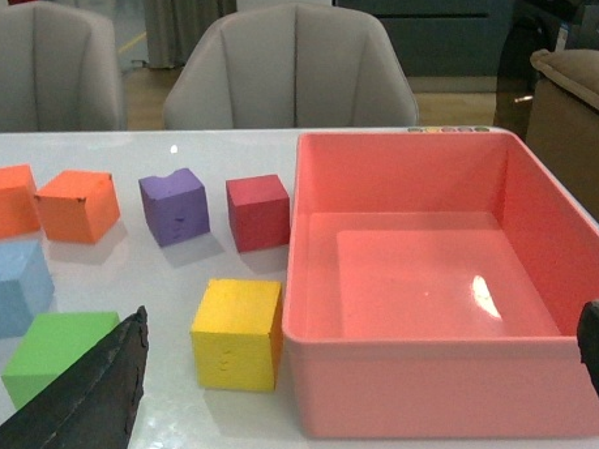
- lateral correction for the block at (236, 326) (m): 0.055 to the left
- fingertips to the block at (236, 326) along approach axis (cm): 20.9
